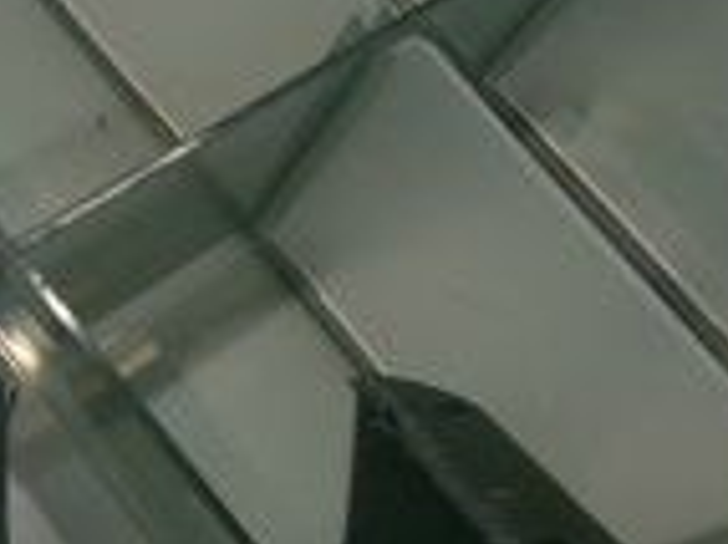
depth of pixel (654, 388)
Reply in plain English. Somewhere near 119 millimeters.
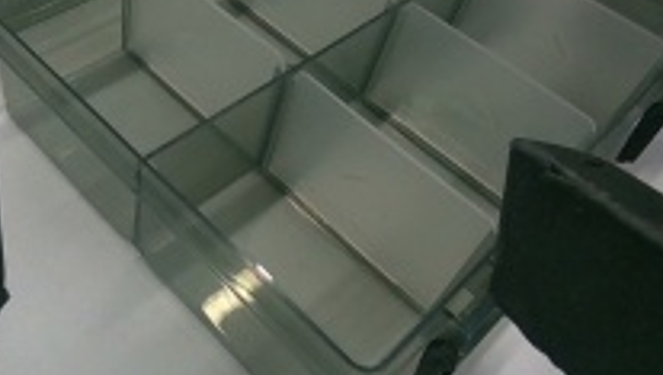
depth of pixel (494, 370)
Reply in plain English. Somewhere near 189 millimeters.
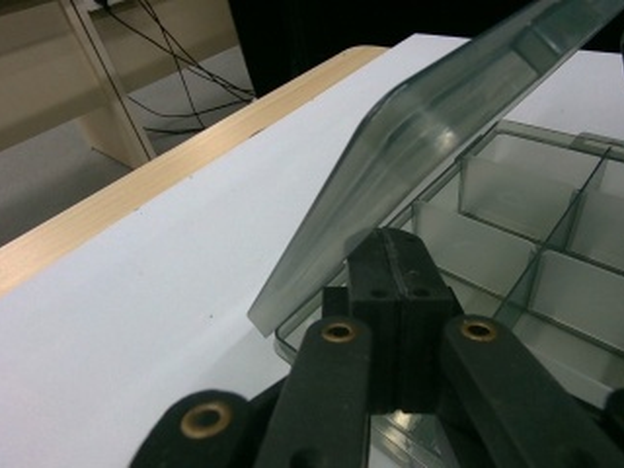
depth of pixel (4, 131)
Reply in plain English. Somewhere near 1349 millimeters.
